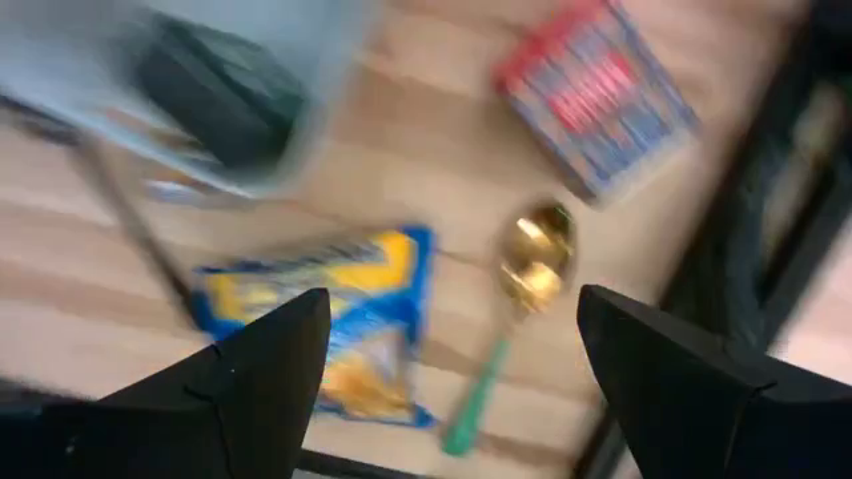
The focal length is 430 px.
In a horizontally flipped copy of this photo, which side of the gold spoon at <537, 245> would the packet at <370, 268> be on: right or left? right
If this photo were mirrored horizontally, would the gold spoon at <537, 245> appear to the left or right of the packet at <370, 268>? left
